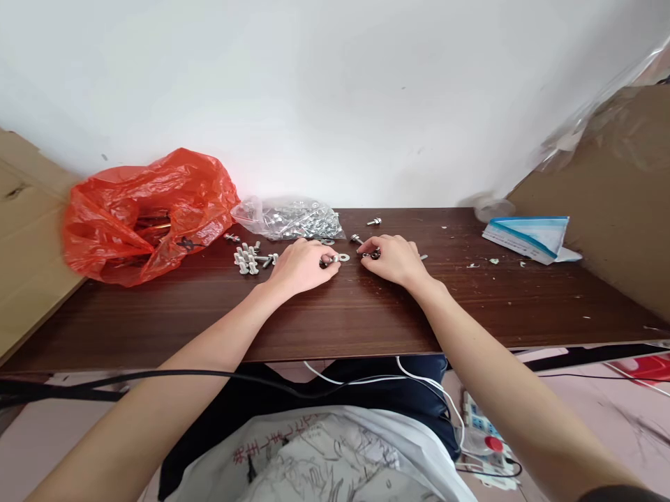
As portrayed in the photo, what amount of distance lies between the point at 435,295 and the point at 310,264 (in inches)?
6.05

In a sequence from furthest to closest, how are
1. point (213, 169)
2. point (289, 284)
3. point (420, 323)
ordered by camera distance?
point (213, 169)
point (420, 323)
point (289, 284)

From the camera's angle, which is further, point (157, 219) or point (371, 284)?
point (157, 219)

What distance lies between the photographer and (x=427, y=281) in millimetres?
290

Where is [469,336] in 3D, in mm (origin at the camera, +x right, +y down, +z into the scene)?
(134, 115, 241)

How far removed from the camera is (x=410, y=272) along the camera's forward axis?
0.298 m

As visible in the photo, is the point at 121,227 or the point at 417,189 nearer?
the point at 121,227

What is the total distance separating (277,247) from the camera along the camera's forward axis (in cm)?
39.7

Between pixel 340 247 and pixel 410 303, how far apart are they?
16.6 centimetres

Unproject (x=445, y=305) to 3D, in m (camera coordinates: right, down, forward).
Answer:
(0.122, 0.082, 0.265)

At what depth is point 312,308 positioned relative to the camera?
0.954 ft

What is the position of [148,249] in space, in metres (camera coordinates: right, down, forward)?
(-0.295, -0.004, 0.326)

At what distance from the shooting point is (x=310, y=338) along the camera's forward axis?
25.6 centimetres

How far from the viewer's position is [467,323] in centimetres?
25.5

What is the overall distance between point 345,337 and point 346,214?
0.341m

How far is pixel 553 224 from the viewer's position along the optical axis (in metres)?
0.411

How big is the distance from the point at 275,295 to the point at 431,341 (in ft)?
0.650

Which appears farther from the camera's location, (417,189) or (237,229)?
(417,189)

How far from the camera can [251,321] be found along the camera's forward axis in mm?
223

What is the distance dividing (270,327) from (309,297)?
2.84 inches

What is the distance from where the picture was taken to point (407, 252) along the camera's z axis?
32.2cm

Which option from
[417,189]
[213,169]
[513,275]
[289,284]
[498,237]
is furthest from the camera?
[417,189]

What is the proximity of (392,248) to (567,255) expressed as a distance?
348mm
